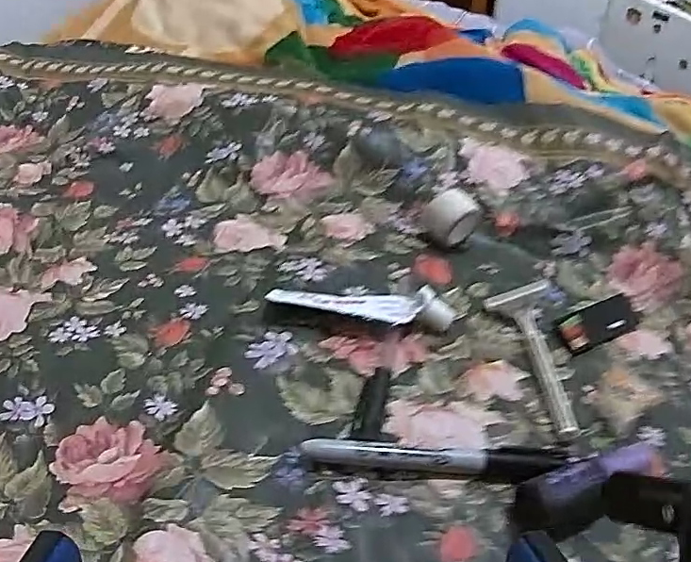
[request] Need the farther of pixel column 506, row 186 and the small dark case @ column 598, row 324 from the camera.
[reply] Pixel column 506, row 186.
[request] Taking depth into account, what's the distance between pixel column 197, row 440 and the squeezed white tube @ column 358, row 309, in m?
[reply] 0.114 m.
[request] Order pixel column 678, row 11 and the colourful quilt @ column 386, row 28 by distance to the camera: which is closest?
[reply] The colourful quilt @ column 386, row 28.
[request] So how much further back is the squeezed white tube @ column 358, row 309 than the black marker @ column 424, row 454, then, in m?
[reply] 0.063 m.
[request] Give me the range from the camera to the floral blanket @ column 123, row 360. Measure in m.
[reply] 0.290 m.
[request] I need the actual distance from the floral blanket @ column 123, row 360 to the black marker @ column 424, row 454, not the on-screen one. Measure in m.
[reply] 0.163 m.
